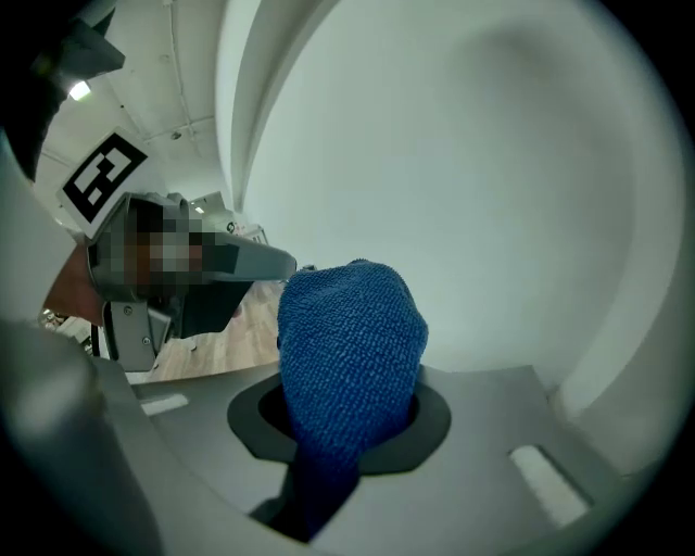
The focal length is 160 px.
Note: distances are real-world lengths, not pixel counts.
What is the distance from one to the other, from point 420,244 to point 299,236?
2.521 feet

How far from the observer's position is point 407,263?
418mm

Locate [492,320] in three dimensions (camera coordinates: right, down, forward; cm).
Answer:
(31.3, 9.7, 28.4)

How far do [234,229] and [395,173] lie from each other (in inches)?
116.60

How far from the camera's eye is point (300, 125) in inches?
19.36

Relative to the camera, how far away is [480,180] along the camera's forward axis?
210mm

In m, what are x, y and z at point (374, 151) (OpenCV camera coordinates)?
(0.062, -0.302, 0.340)

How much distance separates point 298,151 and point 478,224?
0.716m

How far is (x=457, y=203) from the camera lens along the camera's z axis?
0.855ft

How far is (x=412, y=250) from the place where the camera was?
15.41 inches

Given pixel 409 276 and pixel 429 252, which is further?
pixel 409 276

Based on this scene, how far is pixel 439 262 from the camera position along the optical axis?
34.5cm

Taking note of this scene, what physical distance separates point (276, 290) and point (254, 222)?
1.179 m

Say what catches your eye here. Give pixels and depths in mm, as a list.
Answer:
- cloth (348,349): 61 mm

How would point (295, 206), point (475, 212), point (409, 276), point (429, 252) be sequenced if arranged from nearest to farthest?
point (475, 212)
point (429, 252)
point (409, 276)
point (295, 206)

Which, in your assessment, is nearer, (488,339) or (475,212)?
(475,212)

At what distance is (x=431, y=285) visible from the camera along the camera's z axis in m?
0.385

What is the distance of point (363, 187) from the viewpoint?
0.422 metres
